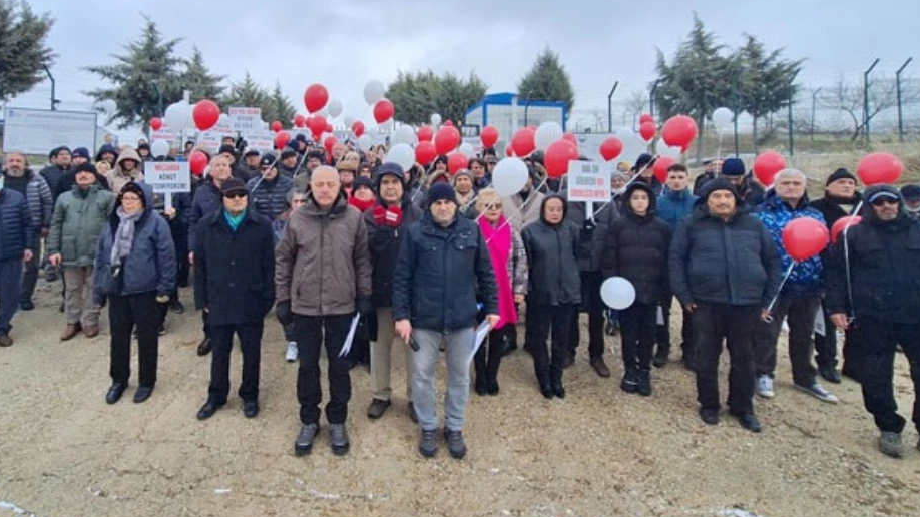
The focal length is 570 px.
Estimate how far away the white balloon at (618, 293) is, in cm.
484.8
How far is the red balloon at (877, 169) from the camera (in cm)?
450.8
